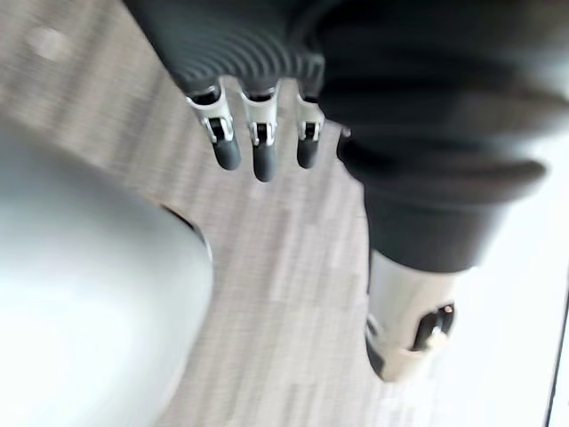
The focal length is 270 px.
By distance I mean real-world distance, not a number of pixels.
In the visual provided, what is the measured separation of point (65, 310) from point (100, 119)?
20.37 inches

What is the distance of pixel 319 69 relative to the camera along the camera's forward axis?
73mm

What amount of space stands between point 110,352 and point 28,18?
2.034ft

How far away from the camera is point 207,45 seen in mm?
73

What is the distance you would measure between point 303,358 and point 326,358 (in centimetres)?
9.3

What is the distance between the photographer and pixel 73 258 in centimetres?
12.1

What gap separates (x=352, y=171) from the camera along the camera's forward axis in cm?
7.6

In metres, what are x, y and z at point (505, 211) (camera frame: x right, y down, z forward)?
(0.048, -0.002, 0.061)

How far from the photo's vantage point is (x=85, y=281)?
124 millimetres

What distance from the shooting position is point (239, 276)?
66.9cm

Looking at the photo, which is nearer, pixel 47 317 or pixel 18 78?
pixel 47 317

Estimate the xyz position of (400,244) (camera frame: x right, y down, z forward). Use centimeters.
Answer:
(2.9, 0.6, 7.3)

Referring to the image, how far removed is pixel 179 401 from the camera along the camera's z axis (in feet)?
1.96

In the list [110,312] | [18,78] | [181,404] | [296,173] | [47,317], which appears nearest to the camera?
[47,317]

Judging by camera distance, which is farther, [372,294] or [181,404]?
[181,404]

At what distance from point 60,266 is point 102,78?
1.780 ft

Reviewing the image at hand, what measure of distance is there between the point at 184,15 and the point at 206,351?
0.69 m

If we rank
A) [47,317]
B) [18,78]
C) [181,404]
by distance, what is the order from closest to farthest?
[47,317] < [18,78] < [181,404]

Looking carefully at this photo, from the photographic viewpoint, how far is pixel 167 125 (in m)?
0.56

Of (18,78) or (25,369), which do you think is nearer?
(25,369)

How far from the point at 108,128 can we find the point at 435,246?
61.2cm

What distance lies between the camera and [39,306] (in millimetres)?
111

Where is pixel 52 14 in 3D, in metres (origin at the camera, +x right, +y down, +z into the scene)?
(-0.418, -0.359, 0.457)
